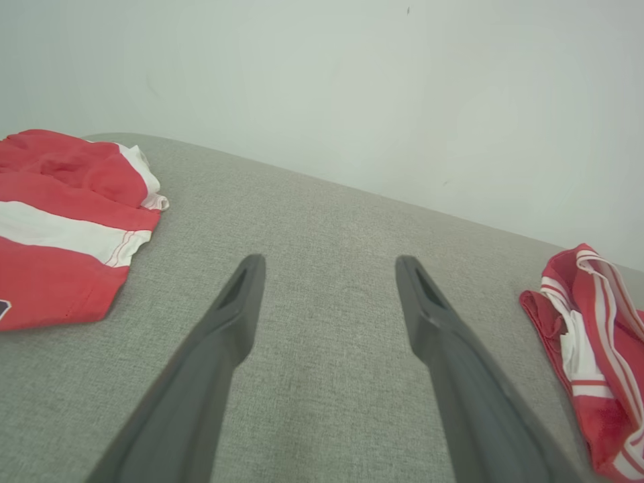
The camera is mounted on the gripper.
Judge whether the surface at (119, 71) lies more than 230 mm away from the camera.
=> yes
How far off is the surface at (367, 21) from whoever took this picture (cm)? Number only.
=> 52.5
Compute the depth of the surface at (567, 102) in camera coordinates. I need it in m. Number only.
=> 0.565
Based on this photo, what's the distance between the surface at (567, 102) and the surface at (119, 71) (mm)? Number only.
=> 795
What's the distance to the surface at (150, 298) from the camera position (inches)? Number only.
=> 8.2
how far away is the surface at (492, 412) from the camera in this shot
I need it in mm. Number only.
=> 59
